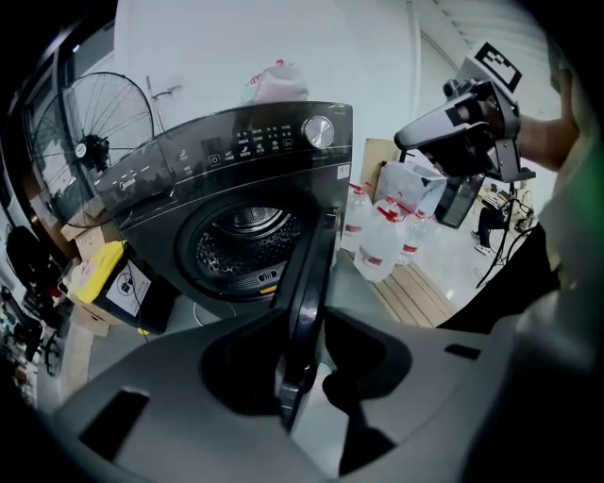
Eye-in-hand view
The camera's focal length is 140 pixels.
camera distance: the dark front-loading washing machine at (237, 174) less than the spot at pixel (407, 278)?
yes
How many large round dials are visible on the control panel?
One dial
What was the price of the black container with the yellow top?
The price cannot be determined from the photo.
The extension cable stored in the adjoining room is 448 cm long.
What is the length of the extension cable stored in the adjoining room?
448 cm
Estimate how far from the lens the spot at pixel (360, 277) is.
0.880 meters
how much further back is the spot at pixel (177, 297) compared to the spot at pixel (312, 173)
0.500 meters
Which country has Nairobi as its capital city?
Kenya
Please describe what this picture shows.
A gripper is positioned before a dark front-loading washing machine with its door open, with clear plastic jugs to the right and a spoked wheel to the left.
